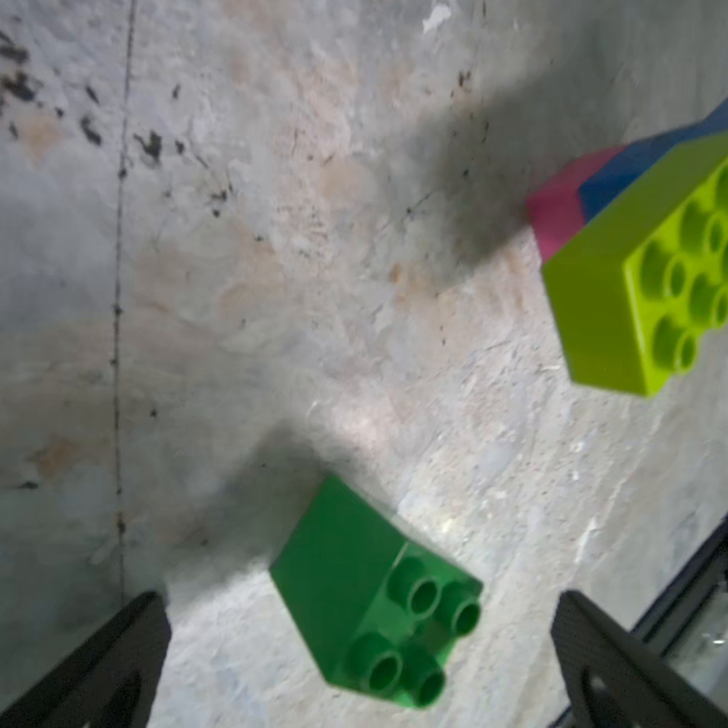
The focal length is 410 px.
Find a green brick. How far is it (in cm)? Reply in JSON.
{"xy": [382, 605], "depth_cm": 8.6}
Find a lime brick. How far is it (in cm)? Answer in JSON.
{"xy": [645, 279], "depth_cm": 7.9}
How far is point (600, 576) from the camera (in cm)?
20.6
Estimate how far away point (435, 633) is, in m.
0.093
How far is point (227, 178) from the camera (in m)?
0.094
